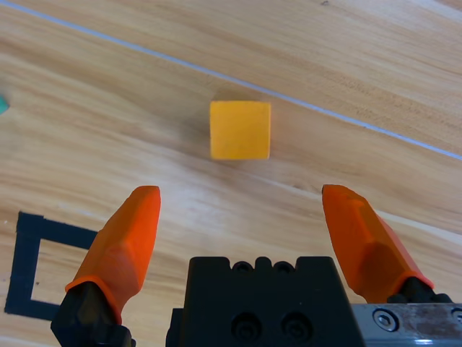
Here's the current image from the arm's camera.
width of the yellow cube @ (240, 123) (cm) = 3.9
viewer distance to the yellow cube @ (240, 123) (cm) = 18.8
